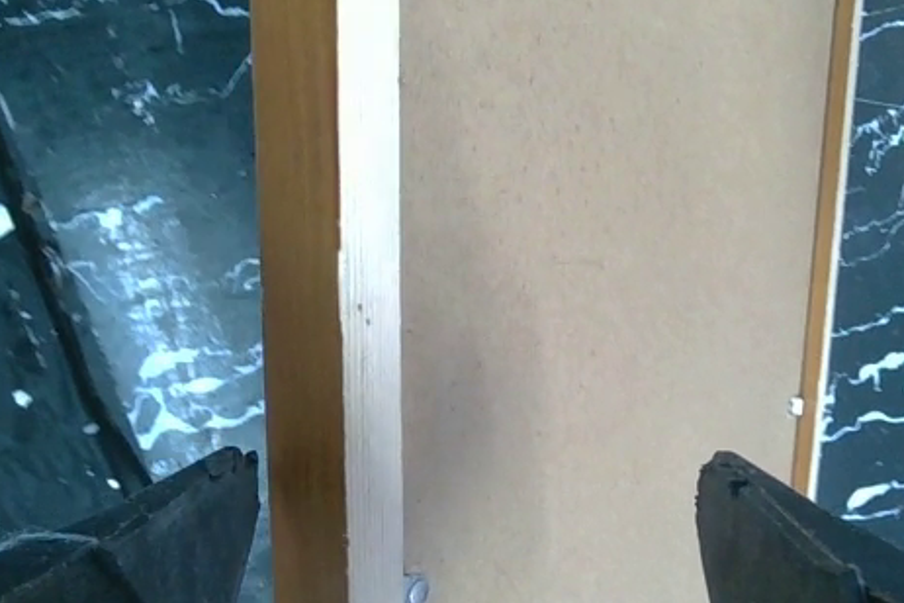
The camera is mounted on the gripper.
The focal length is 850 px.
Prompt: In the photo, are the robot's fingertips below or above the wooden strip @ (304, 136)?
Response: Below

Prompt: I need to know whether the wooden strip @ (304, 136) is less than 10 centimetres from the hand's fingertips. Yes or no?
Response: Yes

